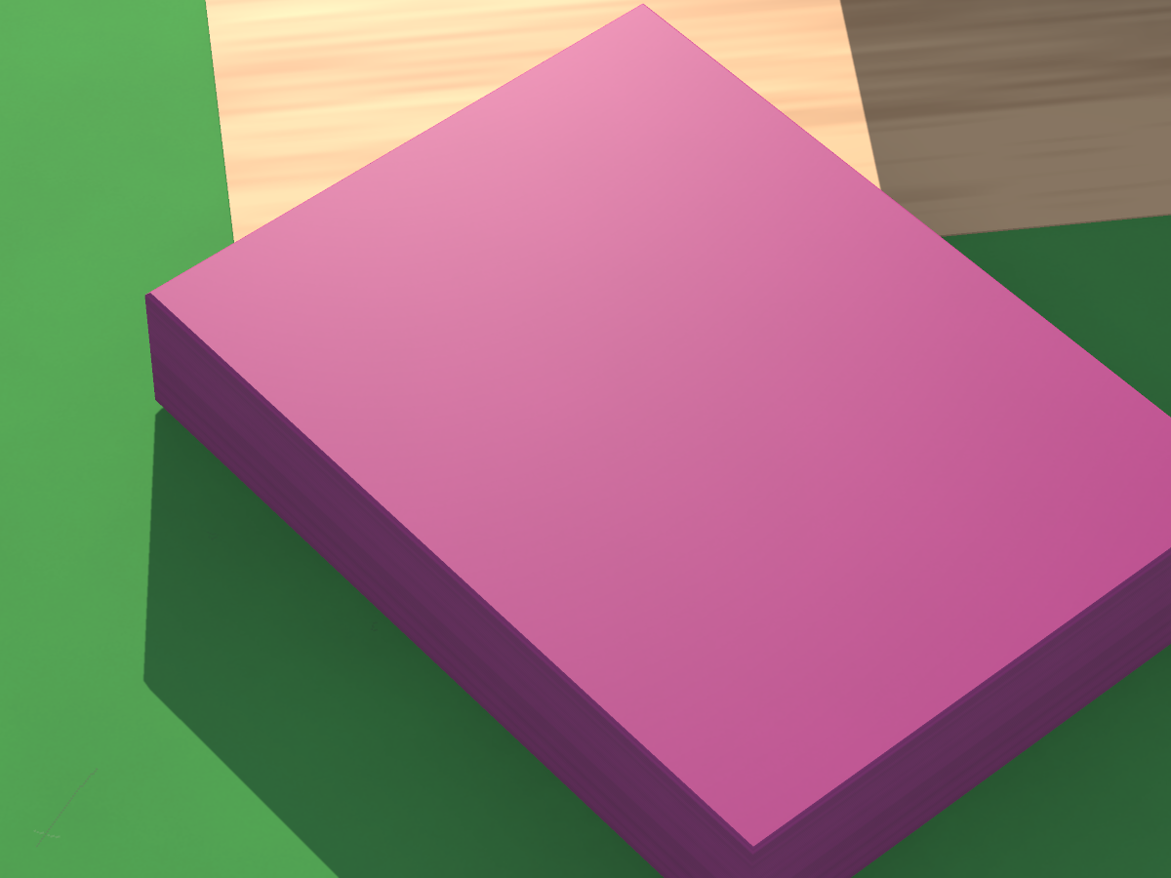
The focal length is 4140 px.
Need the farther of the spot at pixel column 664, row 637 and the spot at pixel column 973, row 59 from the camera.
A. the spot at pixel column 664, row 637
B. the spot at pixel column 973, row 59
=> B.
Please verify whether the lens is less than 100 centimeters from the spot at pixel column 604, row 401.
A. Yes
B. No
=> A.
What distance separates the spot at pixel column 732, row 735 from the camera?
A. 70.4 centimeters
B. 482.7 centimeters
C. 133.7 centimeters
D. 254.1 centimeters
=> A.
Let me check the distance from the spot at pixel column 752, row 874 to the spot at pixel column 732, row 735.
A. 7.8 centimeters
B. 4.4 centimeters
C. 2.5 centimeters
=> C.
